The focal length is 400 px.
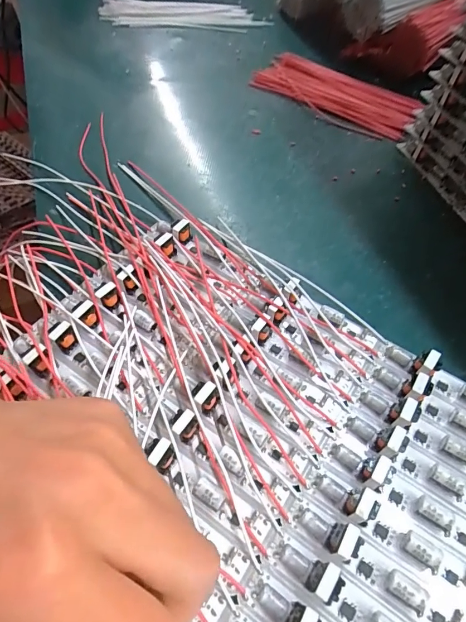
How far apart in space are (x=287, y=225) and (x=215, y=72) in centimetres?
20.5

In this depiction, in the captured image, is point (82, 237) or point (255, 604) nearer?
point (255, 604)

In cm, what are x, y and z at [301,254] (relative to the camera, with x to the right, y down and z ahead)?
(4.2, -3.4, 24.1)

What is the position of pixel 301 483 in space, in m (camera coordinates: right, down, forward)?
(0.029, 0.072, 0.165)

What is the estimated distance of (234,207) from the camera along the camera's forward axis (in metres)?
0.277

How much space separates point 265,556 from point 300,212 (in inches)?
7.75

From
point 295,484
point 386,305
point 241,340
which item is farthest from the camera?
point 386,305

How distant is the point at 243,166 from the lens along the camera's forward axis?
0.294m

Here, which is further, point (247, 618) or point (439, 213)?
point (439, 213)

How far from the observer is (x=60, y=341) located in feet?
0.626

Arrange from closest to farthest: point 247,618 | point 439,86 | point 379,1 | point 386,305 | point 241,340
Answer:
point 247,618 → point 241,340 → point 386,305 → point 439,86 → point 379,1

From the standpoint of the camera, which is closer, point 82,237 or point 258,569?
point 258,569

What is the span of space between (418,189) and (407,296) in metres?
0.095

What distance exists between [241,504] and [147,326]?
0.093 m

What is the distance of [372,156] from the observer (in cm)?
29.3

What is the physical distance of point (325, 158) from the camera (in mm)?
293

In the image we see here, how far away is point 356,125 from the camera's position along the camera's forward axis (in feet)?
1.044

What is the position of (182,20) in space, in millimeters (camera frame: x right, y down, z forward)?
(-54, -311, 425)

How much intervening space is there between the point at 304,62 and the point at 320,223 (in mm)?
203

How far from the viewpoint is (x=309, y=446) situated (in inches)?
6.85

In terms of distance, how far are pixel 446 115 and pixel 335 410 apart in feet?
0.681

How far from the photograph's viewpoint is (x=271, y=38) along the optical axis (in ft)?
1.330

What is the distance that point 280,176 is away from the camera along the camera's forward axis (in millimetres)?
282
